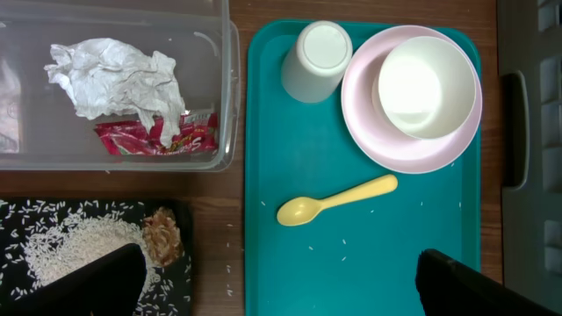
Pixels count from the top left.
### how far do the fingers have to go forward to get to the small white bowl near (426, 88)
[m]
0.310 metres.

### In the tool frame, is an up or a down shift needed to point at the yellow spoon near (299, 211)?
Go down.

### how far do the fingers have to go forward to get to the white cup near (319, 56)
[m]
0.224 metres.

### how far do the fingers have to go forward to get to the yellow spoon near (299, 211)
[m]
0.216 metres.

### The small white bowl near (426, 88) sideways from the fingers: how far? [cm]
19.1 centimetres right, roughly.

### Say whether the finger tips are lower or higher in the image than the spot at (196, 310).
The finger tips are higher in the image.

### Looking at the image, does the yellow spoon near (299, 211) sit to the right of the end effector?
Yes

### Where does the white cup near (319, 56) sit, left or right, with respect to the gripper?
The white cup near (319, 56)? right.

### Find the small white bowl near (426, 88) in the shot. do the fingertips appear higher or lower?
In the shot, the fingertips appear lower than the small white bowl near (426, 88).

